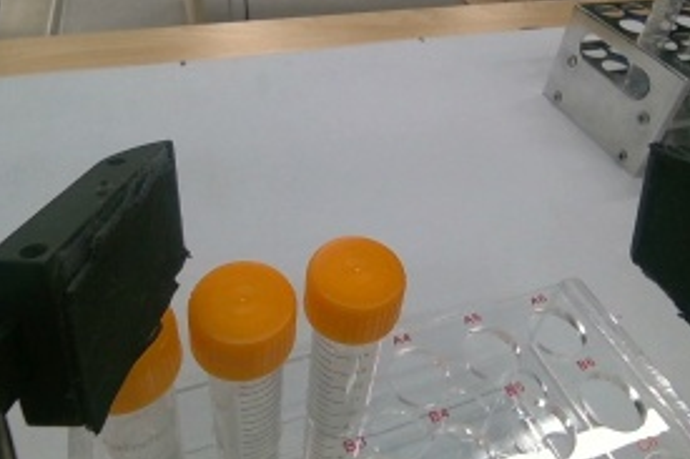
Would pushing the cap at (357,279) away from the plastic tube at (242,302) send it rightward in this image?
Yes
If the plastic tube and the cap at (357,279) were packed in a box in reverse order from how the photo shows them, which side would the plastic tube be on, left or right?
Right
